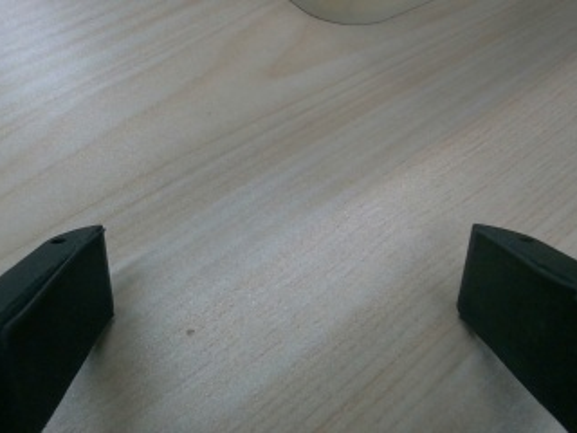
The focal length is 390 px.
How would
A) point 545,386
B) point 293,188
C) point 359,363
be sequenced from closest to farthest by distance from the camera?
1. point 545,386
2. point 359,363
3. point 293,188

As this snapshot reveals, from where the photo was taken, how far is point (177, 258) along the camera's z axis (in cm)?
10.5

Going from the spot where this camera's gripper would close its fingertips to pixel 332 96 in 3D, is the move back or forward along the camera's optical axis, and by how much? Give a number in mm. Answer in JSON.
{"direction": "forward", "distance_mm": 22}

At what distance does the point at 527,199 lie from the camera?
0.124 metres

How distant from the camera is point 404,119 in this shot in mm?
134

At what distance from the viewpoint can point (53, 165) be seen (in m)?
0.114

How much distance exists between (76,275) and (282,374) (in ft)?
0.173

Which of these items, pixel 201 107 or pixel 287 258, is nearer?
pixel 287 258

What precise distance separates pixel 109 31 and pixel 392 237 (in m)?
0.126

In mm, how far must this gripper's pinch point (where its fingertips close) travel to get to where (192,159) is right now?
40

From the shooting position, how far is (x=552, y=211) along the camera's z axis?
122 mm

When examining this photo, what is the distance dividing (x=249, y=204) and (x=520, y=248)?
6.7cm

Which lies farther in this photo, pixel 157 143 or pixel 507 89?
pixel 507 89

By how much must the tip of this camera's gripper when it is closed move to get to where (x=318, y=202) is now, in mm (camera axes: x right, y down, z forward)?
(8, -12, 3)

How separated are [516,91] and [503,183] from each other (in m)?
0.041

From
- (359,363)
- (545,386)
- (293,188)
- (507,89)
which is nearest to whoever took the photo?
(545,386)

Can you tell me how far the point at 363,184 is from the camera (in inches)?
4.75

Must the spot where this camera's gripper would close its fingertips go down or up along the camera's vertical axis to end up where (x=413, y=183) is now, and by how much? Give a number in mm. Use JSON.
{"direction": "up", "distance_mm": 18}

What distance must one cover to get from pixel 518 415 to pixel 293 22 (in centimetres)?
14.4

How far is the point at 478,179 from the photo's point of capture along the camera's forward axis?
125mm

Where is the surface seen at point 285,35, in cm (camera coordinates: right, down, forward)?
(-0.1, -6.9, 14.8)

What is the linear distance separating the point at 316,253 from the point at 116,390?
61 mm

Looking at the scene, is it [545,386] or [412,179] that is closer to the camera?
[545,386]

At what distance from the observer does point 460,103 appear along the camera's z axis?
5.49 inches

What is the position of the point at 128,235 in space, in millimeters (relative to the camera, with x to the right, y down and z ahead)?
(-45, 5, 106)

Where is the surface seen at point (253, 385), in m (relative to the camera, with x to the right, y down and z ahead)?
(-0.009, 0.040, 0.092)

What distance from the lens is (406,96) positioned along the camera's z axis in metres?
0.139
